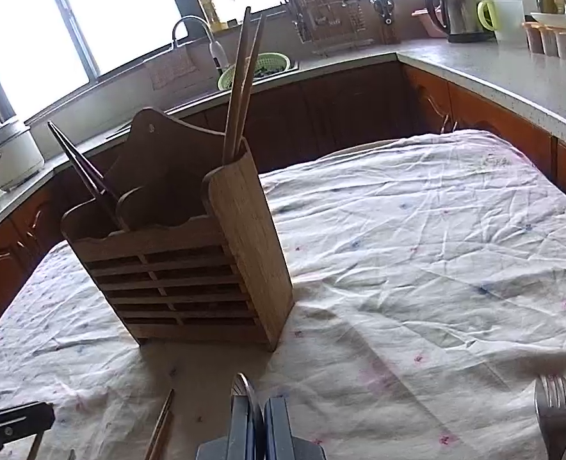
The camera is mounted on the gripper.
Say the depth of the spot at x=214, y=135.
approximately 0.275 m
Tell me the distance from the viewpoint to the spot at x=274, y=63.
approximately 1.580 m
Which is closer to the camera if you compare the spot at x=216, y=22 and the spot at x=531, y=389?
the spot at x=531, y=389
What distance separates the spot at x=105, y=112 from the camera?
approximately 1.931 m
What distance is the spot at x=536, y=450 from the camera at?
approximately 0.155 m
